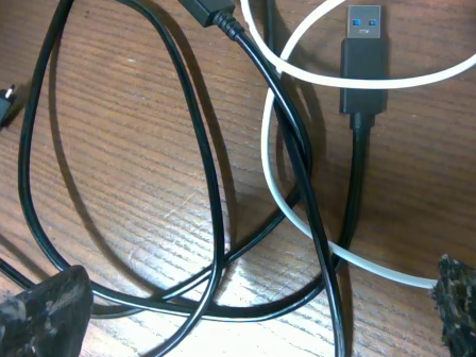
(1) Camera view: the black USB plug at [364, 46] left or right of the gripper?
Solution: right
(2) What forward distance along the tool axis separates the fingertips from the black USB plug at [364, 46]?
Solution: 6.4 centimeters
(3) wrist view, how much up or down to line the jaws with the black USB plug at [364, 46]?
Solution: up 6.3 centimeters
